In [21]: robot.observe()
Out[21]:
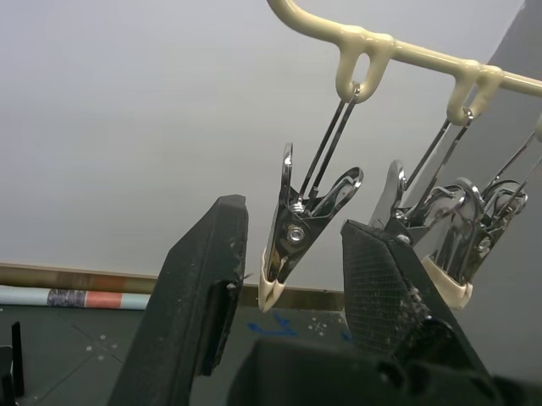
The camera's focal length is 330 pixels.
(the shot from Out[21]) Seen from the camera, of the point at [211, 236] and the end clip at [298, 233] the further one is the end clip at [298, 233].
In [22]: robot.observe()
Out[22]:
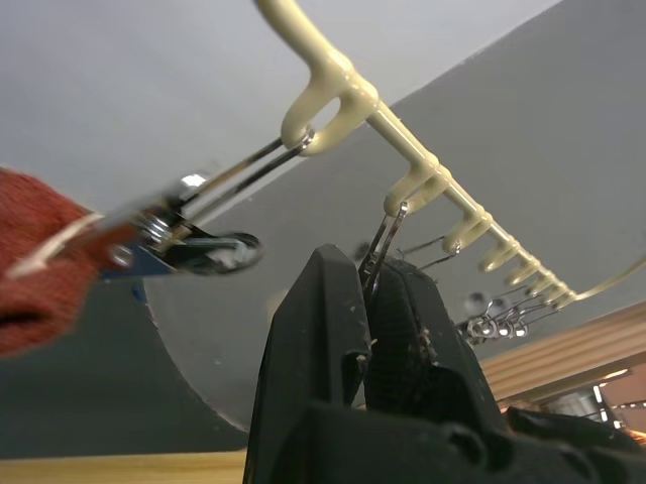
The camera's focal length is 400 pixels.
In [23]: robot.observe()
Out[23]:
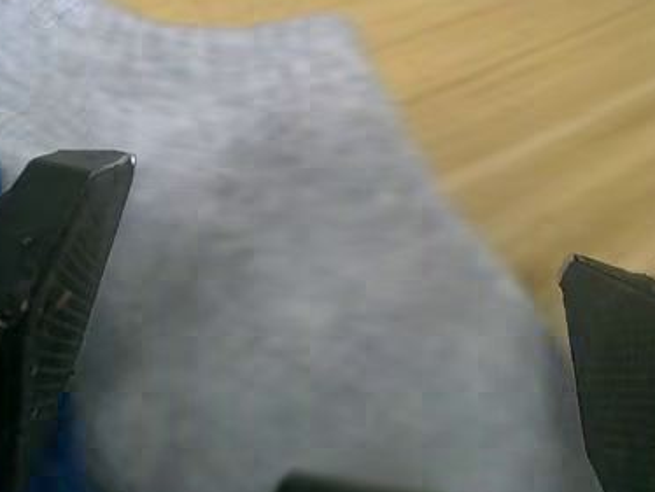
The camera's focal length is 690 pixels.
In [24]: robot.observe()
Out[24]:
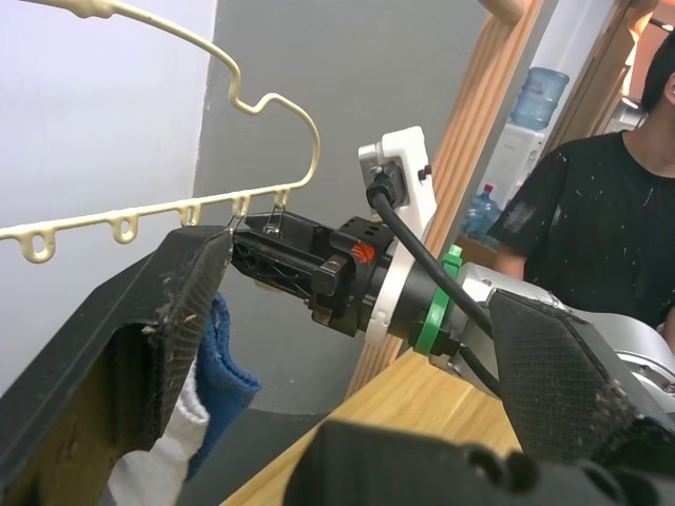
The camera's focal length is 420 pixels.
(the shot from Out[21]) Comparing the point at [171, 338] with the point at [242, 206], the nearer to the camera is the point at [171, 338].
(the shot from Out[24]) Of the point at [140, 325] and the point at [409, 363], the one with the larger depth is the point at [409, 363].
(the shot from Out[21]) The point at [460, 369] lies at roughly six centimetres from the camera.
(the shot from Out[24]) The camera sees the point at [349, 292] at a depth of twenty-two centimetres.
